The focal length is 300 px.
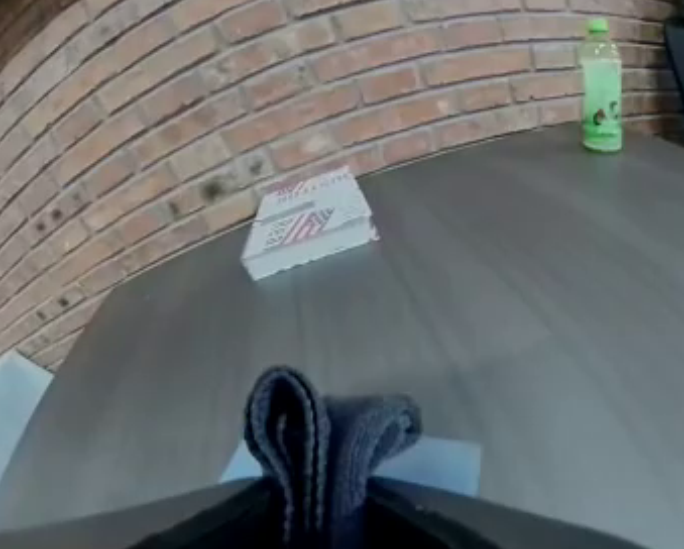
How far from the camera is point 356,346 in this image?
0.794ft

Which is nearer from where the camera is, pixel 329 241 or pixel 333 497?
pixel 333 497

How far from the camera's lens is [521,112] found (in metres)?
0.559

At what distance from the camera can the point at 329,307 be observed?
0.294 m

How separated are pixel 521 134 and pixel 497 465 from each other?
2.113 feet

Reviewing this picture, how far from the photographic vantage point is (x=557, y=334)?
0.193m

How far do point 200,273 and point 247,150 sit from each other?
0.240 m

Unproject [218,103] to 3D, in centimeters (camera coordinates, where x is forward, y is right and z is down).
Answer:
(48.4, -20.5, -30.3)

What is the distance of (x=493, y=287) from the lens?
25.0 centimetres

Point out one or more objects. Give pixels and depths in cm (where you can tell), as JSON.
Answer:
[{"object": "dark cloth", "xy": [323, 424], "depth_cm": 8.8}, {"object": "booklet", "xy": [309, 218], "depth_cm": 40.2}, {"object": "green bottle", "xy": [600, 83]}, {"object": "brick wall", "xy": [279, 1]}]

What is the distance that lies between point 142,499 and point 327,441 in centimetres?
20.7

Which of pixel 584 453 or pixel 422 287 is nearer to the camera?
pixel 584 453

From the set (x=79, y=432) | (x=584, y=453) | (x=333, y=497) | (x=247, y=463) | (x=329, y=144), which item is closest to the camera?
(x=333, y=497)

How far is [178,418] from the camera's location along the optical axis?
22.8 cm

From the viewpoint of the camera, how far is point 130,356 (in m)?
0.339

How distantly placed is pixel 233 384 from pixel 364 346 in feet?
0.397

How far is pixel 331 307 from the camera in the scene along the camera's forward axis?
0.293 metres

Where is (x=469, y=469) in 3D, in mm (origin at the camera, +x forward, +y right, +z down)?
(129, 67, 96)
